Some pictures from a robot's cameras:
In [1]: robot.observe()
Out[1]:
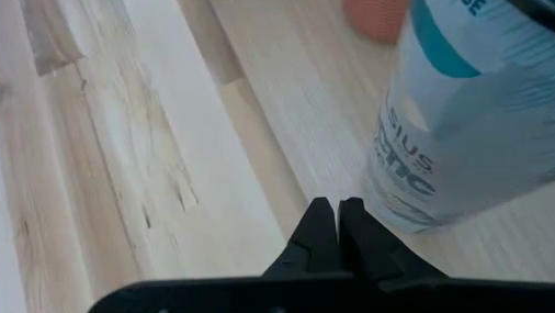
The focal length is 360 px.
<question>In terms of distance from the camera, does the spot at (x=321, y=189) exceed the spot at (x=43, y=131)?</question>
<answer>no</answer>
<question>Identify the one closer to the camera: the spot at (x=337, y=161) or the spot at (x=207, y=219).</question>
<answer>I'd say the spot at (x=337, y=161).</answer>
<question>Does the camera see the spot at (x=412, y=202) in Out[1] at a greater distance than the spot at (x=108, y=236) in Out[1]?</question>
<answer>no</answer>
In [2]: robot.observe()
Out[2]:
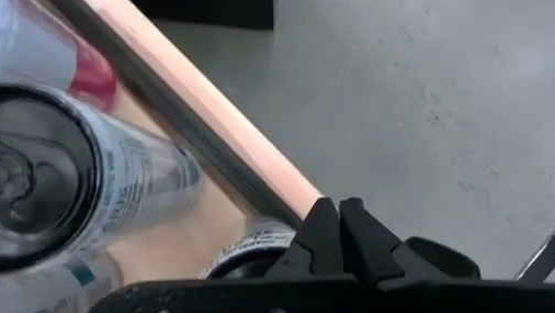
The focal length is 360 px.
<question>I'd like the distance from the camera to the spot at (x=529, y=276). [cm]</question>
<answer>The camera is 107.7 cm from the spot at (x=529, y=276).</answer>
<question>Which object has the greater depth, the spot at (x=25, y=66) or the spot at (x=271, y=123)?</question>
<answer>The spot at (x=271, y=123).</answer>
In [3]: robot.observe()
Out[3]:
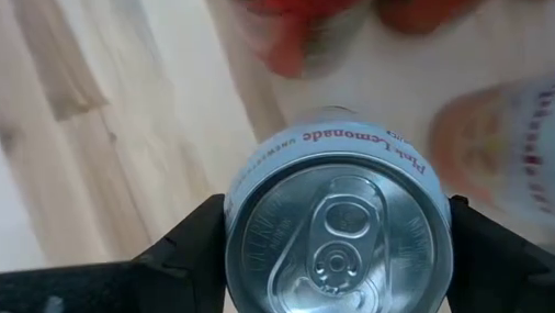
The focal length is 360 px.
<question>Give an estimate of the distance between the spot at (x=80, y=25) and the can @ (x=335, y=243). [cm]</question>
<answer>Straight line: 26.3 cm.</answer>
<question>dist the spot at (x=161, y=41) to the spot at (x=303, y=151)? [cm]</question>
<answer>It comes to 21.3 cm.</answer>
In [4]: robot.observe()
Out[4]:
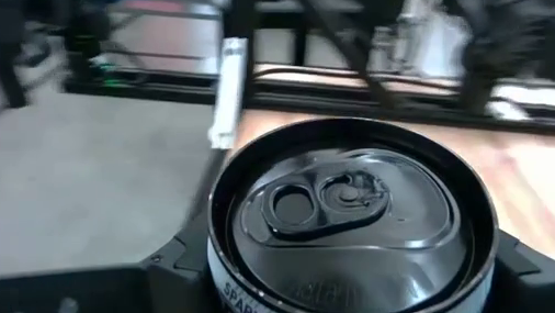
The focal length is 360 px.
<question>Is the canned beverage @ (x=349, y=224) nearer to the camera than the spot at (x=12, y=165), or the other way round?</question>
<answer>Closer: the canned beverage @ (x=349, y=224)</answer>
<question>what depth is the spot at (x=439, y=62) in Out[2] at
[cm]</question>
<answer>Close to 115.4 cm.</answer>
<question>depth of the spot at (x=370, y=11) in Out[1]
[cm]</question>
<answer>It's 19.4 cm away.</answer>
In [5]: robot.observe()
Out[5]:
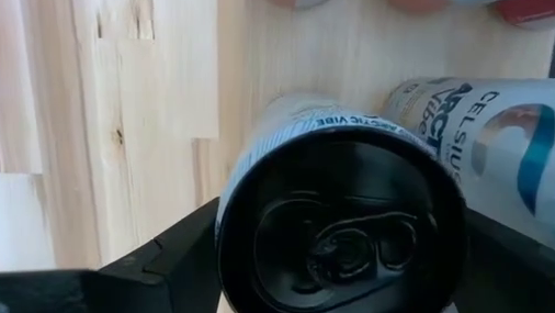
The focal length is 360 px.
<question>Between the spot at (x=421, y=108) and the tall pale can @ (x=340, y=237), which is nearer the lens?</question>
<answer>Going with the tall pale can @ (x=340, y=237).</answer>
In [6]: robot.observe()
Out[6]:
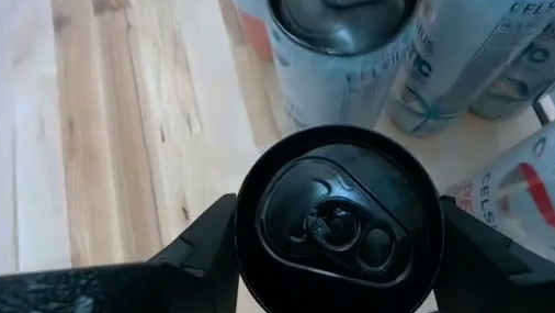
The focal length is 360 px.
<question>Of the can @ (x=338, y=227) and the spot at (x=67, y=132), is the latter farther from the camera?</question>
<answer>yes</answer>
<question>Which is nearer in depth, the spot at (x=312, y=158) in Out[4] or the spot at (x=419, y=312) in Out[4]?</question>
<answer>The spot at (x=419, y=312) in Out[4] is nearer.</answer>
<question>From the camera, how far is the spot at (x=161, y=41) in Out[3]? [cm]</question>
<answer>Looks like 25.8 cm.</answer>
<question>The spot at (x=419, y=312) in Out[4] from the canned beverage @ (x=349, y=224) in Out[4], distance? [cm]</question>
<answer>Around 2.0 cm, point to point.</answer>
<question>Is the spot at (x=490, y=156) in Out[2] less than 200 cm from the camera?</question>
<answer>yes</answer>
